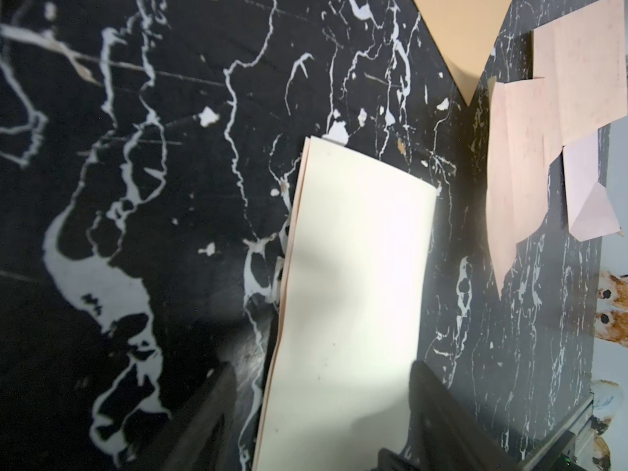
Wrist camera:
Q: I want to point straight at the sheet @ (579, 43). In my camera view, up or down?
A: up
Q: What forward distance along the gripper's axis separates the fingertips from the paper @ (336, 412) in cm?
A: 1.7
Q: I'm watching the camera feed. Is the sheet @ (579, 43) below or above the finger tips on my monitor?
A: above
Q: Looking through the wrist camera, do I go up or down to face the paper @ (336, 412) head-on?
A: down
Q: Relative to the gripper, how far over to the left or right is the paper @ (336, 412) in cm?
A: 0.6 to the right
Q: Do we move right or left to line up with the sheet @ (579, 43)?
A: right
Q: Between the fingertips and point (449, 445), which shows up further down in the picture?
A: point (449, 445)
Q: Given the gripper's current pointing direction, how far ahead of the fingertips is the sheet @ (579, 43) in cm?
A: 31.1
